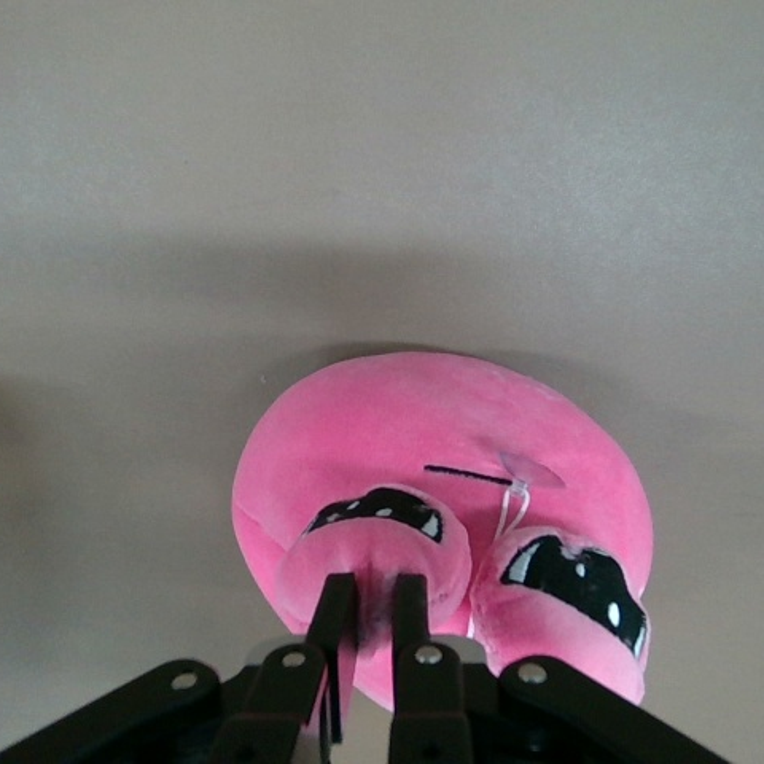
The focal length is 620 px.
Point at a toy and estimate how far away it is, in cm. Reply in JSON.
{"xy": [444, 468], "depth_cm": 23.2}
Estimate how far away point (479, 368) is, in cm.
28.4
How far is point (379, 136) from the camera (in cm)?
30.7
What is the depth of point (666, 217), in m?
0.304
